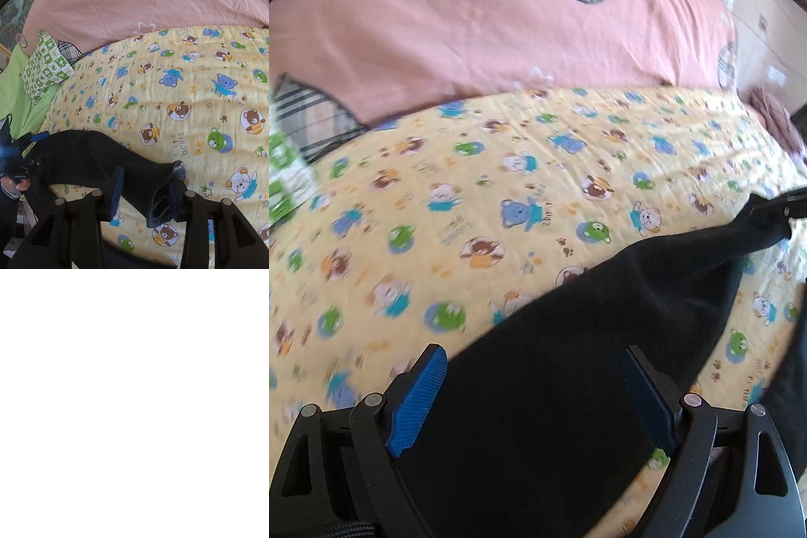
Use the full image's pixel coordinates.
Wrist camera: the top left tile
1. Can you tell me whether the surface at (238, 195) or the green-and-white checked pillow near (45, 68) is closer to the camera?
the surface at (238, 195)
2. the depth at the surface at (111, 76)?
10.3 inches
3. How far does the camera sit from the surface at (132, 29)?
9.3 inches
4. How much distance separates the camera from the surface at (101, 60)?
12.2 inches
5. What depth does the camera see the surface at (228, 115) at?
4.4 inches
